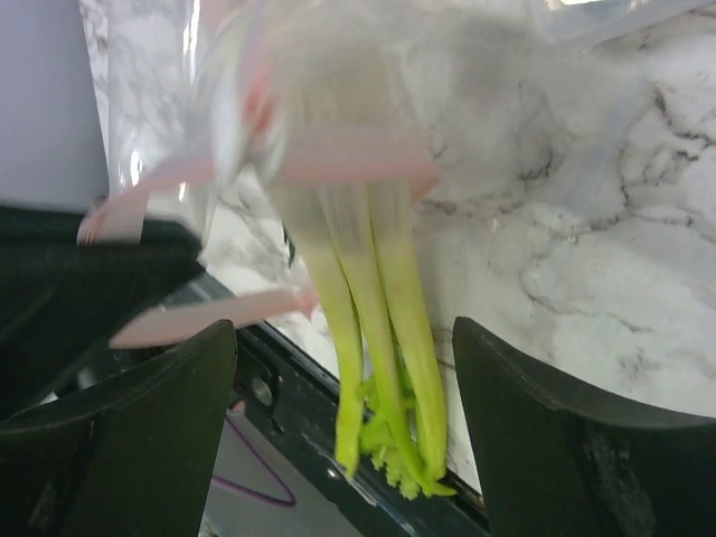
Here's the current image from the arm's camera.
(1) What is the direct line distance between the spot at pixel [154, 477] and the spot at pixel [262, 289]?
A: 29.3 cm
B: 17.1 cm
Solution: A
(2) More than 6.9 cm between the camera and the spot at pixel [9, 369]?
A: Yes
B: No
Solution: A
(3) I'd like the distance from the camera to the spot at pixel [340, 412].
A: 19.0 cm
B: 28.7 cm
Solution: B
(4) Kindly provide the distance between the spot at pixel [525, 244] and the spot at pixel [9, 369].
A: 19.8 cm
B: 9.5 cm
Solution: A
(5) Give me the range from the camera to the spot at pixel [317, 397].
A: 37.6 cm
B: 19.5 cm
C: 10.2 cm
Solution: A
(6) I'm wondering how far the spot at pixel [317, 397] is from the spot at pixel [340, 412].
A: 4.8 cm
B: 9.4 cm
C: 1.2 cm
D: 2.4 cm
Solution: B
